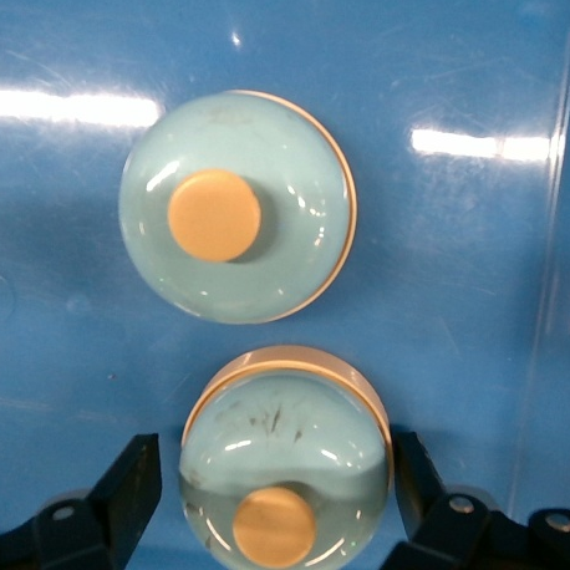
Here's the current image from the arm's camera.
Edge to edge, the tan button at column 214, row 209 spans 2.0 centimeters.
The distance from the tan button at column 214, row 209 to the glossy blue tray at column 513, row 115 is 9.0 centimeters.
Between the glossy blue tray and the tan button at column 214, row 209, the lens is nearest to the tan button.
